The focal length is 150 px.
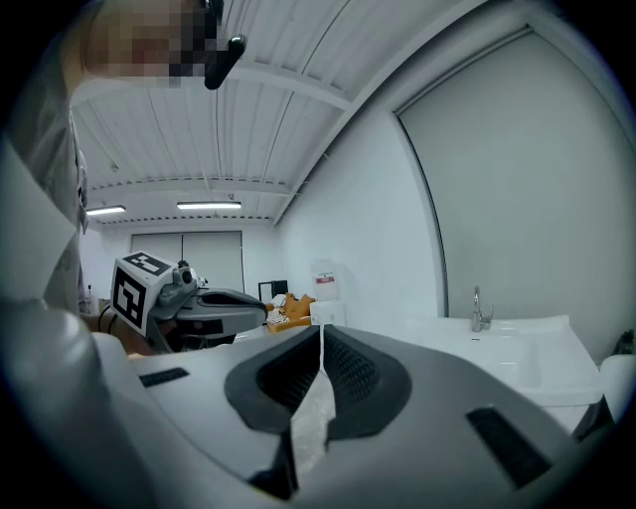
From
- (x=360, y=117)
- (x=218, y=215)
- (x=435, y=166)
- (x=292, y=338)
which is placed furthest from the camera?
(x=218, y=215)

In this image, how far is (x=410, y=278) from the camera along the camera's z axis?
3.144ft

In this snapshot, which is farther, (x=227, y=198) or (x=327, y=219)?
(x=227, y=198)

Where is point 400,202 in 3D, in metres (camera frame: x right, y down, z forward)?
(0.606, -0.384, 1.005)

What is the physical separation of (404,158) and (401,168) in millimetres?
80

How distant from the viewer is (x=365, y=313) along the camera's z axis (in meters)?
1.37

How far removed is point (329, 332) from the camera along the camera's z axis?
0.325 feet

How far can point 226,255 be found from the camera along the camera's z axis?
403.0cm

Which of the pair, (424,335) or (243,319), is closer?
(243,319)

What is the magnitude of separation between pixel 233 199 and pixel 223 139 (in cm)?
172.9

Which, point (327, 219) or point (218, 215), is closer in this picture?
point (327, 219)

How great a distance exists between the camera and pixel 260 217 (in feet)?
14.25

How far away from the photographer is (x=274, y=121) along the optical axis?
4.602 ft

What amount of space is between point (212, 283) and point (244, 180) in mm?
3103

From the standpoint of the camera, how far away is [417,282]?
0.91m

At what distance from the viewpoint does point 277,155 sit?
78.41 inches

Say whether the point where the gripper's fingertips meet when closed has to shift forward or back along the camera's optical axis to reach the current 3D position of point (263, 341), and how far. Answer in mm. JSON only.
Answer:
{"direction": "back", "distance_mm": 26}

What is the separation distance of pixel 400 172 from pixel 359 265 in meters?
0.90

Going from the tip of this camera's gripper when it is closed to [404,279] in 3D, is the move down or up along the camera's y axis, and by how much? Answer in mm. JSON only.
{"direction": "down", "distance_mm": 133}

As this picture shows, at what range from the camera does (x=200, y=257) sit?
3.73m

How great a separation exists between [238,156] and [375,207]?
2.06 meters

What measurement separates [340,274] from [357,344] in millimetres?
1685

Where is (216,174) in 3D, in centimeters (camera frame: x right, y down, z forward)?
(-174.7, -135.6, 209.9)

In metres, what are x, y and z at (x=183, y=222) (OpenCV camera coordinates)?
(-3.980, -0.941, 3.502)

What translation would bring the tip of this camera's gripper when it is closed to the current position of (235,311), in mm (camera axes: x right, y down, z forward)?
(-97, 18, 59)

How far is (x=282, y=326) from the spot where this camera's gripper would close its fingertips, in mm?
2107

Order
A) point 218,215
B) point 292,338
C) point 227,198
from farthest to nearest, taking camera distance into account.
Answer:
point 218,215
point 227,198
point 292,338
